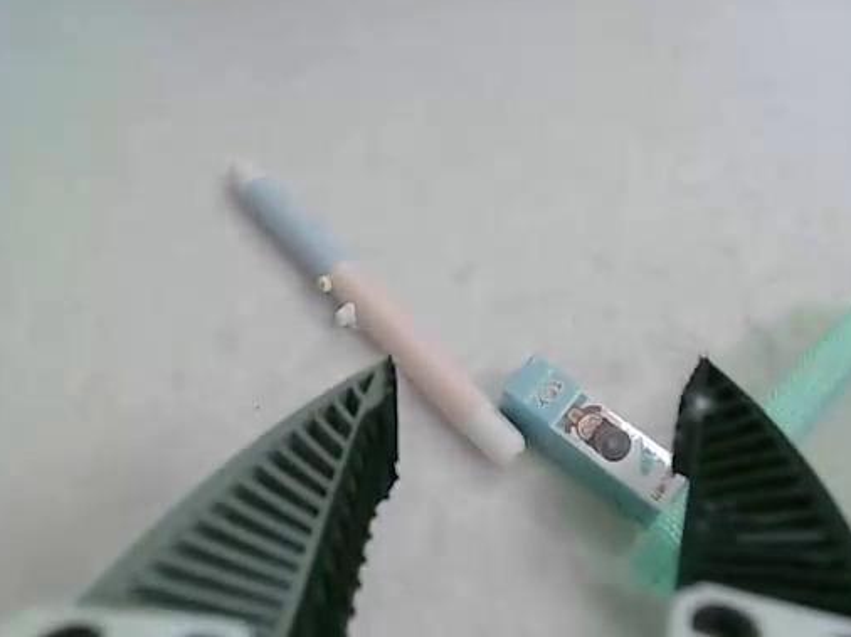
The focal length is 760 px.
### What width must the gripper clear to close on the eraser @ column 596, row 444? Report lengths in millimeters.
19 millimeters wide.

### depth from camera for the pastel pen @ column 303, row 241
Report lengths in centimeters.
24.1 centimeters or so.

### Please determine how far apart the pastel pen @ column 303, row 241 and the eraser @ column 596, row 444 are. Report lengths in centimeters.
My estimate is 11.0 centimeters.

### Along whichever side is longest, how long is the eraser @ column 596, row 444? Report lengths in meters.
I'd say 0.048 meters.

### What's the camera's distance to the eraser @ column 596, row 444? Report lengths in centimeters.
Maybe 18.6 centimeters.

